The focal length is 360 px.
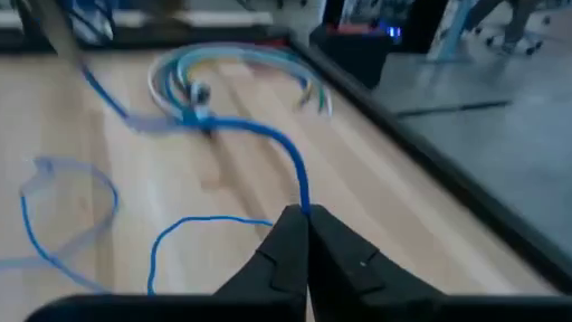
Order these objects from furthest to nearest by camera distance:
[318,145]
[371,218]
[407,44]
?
1. [407,44]
2. [318,145]
3. [371,218]

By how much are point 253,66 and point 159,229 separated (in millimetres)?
332

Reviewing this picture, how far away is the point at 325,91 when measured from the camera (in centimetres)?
49.2

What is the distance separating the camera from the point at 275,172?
0.347 m

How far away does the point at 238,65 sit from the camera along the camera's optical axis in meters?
0.532

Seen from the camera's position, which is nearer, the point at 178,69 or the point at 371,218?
the point at 371,218

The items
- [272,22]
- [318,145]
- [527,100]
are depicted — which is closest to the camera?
[318,145]

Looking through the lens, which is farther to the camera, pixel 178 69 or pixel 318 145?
pixel 178 69

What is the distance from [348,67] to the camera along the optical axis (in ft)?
7.159

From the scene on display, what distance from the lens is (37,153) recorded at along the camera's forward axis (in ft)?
1.037

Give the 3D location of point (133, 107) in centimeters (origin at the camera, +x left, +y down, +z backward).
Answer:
(17.3, -6.0, -40.0)

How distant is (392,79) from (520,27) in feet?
5.413

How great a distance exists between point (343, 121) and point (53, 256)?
329 millimetres

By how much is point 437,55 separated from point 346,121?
3.113m

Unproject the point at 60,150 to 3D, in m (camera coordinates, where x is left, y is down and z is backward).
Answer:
(0.210, -0.010, -0.325)

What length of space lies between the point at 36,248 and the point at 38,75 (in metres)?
0.282

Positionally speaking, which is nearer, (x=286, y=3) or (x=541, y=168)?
(x=541, y=168)

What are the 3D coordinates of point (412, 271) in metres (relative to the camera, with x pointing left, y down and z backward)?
(-0.097, 0.085, -0.279)

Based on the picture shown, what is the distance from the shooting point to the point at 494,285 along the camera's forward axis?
0.280 m

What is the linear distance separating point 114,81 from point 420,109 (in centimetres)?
213.9

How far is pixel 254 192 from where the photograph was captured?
1.052ft

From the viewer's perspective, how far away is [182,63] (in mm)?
491

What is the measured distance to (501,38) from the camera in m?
3.641
